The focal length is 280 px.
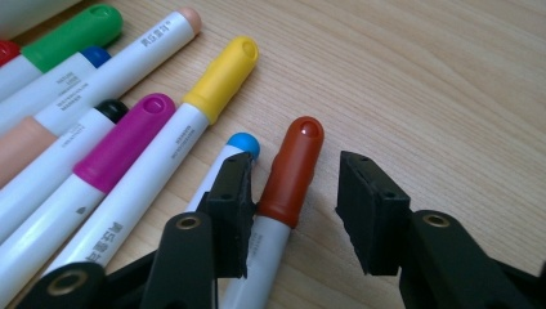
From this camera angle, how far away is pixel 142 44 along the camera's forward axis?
130mm

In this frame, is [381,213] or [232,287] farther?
[232,287]

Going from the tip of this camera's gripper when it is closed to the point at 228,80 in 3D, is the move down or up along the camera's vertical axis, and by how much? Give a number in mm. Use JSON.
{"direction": "up", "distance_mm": 40}

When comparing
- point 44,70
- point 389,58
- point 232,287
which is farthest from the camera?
point 389,58

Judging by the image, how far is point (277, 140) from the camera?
131mm

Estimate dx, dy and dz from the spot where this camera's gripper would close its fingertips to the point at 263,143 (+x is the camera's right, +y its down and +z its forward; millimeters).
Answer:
(-13, -12, 17)

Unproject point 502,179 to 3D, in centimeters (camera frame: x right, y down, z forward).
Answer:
(10.5, 1.2, 12.7)

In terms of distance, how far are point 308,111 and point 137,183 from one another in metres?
0.082

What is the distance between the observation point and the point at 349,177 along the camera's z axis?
0.280ft

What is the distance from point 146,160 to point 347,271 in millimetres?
90

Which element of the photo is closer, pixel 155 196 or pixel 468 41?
pixel 155 196

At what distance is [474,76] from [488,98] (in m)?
0.014

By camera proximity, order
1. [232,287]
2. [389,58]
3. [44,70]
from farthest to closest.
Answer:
[389,58] → [44,70] → [232,287]

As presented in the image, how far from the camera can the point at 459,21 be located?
163mm

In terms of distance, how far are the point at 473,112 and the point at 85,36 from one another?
0.194 m

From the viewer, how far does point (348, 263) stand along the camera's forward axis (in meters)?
0.111

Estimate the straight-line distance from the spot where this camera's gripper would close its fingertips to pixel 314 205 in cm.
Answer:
1.9

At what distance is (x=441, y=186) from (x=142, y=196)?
12.7 cm

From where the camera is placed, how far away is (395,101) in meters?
0.141

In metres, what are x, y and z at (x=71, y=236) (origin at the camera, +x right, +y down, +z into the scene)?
(-0.077, 0.031, 0.106)

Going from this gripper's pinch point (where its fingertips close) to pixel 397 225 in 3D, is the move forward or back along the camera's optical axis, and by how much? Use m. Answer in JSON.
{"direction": "back", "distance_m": 0.043}

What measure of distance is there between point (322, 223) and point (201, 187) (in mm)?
55

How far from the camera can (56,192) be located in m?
0.103

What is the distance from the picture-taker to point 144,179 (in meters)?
0.108

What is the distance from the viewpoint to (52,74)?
12.3 cm

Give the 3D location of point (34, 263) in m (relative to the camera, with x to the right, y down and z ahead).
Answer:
(-0.084, 0.039, 0.098)

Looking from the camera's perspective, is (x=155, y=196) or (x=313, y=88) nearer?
(x=155, y=196)
